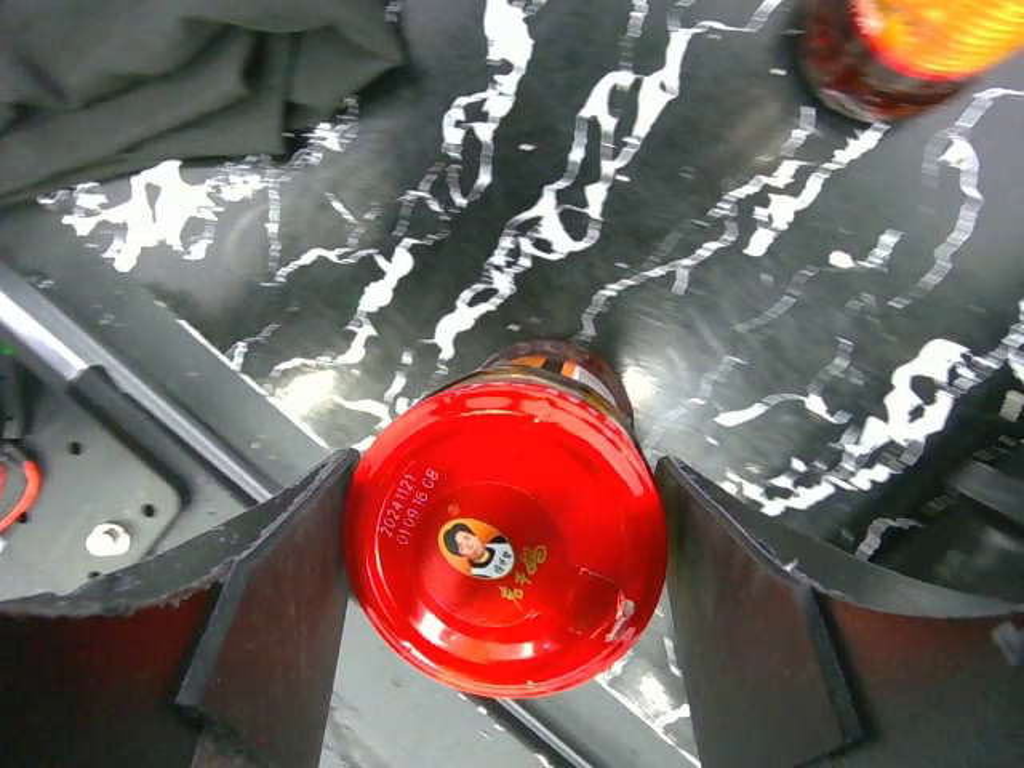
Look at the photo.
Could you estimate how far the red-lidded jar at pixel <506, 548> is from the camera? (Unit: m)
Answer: The depth is 0.116 meters.
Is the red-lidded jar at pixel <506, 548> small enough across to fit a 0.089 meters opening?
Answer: yes
